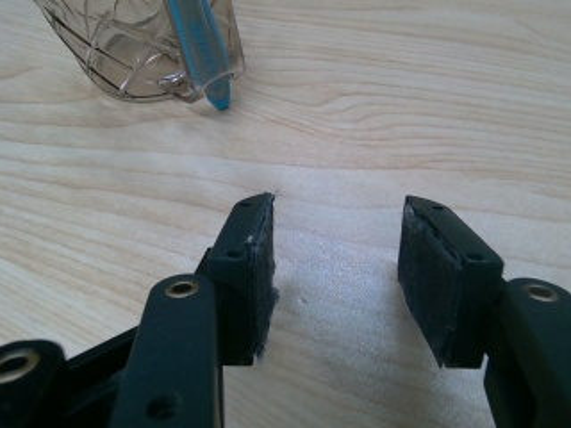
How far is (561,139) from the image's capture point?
131 millimetres

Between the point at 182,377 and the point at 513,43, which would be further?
the point at 513,43

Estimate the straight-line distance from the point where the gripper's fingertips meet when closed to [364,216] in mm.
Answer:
18

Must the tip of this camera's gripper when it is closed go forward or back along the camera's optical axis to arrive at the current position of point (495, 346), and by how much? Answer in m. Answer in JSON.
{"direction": "back", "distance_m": 0.044}

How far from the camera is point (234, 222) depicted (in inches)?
3.46

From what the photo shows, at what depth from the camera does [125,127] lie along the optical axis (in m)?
0.163

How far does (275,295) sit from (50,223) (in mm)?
87

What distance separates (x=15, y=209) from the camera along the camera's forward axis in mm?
147

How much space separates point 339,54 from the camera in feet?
0.562

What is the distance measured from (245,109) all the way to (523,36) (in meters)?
0.125

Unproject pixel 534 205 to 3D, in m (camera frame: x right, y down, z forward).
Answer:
(0.079, -0.003, 0.118)

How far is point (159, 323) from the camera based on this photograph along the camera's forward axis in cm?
6.2

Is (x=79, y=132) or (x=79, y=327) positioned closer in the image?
(x=79, y=327)

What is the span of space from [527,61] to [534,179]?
62 mm

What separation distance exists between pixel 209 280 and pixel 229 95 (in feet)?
0.340

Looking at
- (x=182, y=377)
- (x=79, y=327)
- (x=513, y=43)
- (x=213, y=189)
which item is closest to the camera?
(x=182, y=377)

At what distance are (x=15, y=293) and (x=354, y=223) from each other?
110 mm

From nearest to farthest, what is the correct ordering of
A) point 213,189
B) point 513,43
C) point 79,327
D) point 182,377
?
point 182,377
point 79,327
point 213,189
point 513,43

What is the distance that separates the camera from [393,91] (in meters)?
0.154

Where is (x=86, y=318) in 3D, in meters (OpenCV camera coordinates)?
(-0.059, 0.031, 0.119)

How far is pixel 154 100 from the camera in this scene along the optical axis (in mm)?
170

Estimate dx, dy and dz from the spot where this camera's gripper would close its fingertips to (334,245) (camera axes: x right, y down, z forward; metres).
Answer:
(0.001, 0.003, 0.009)

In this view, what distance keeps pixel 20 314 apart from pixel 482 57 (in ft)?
0.638

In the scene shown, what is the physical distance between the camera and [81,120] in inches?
6.68

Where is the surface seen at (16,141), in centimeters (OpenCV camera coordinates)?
(-11.2, -3.0, 16.8)

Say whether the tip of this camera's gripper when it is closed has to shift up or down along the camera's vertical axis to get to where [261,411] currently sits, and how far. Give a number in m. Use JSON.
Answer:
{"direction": "down", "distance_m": 0.044}

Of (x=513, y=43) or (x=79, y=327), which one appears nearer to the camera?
(x=79, y=327)
